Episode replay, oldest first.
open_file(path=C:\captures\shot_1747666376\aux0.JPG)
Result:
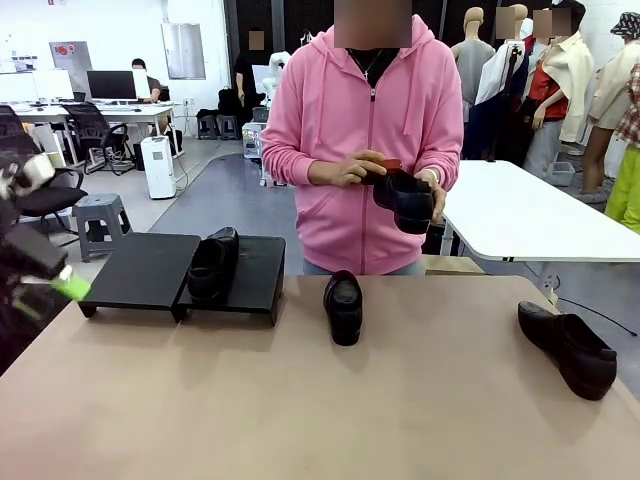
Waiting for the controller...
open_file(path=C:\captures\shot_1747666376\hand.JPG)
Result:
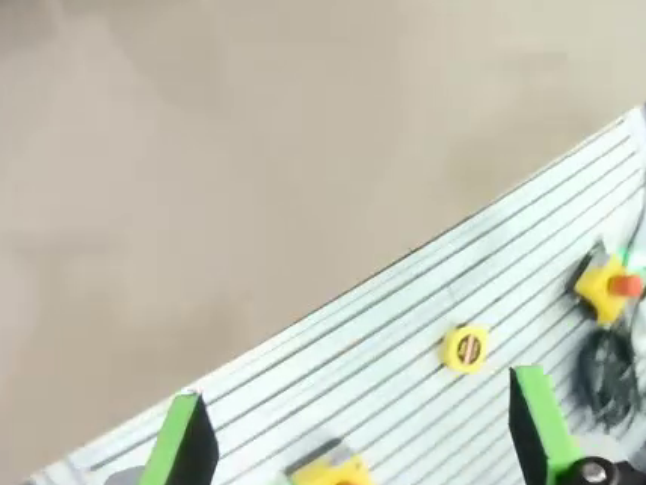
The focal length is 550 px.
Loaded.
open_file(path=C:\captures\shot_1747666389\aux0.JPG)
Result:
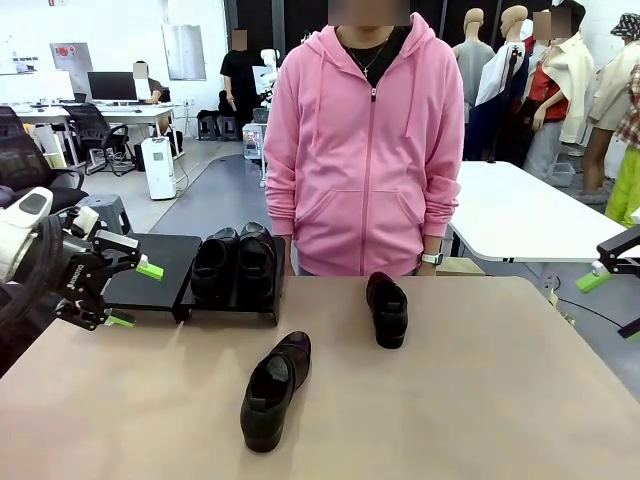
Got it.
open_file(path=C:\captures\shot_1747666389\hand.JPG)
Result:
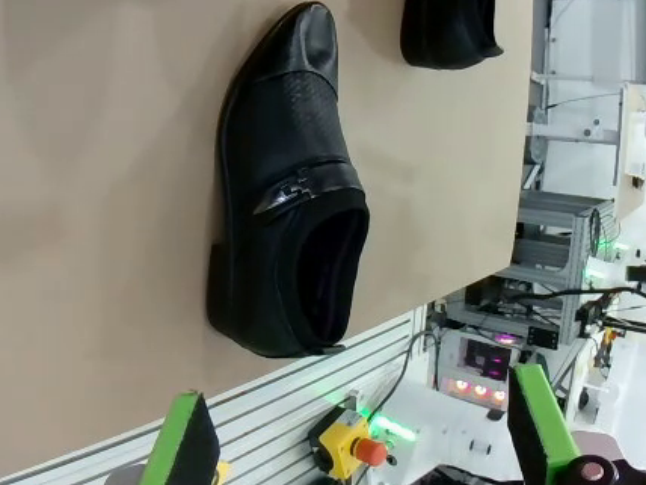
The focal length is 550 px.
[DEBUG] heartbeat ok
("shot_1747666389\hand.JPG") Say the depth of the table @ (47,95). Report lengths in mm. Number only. 283
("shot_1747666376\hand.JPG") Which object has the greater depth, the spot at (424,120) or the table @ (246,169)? spot at (424,120)
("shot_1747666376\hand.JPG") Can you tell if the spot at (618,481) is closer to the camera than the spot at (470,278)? yes
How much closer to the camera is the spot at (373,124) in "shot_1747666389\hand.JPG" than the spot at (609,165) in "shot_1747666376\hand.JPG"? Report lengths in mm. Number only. 268
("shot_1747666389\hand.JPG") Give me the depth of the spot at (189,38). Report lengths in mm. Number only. 355
